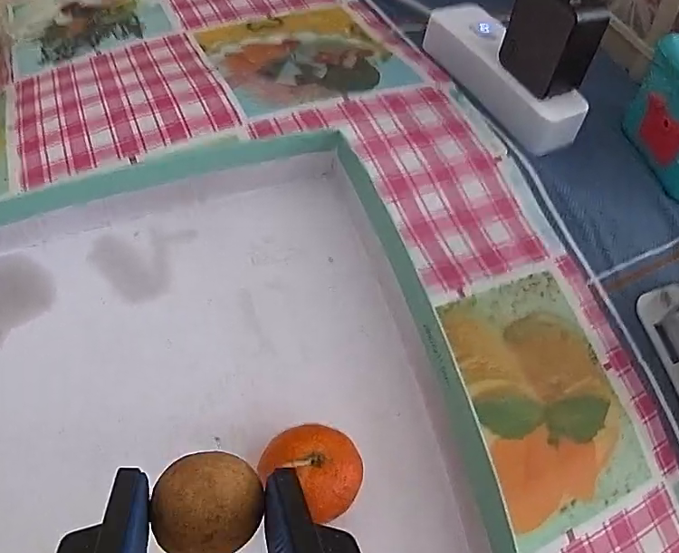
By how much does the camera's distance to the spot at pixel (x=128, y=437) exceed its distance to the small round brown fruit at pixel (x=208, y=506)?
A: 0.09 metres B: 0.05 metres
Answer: A
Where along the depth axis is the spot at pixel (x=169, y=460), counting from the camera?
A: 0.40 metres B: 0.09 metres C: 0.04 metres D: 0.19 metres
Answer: D
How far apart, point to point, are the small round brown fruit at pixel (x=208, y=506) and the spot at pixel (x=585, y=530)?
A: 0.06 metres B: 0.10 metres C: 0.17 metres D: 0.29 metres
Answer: C
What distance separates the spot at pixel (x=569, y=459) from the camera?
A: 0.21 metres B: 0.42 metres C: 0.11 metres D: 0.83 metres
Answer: A
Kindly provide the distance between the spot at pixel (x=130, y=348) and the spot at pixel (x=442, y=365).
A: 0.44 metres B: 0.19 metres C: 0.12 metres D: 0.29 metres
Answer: C
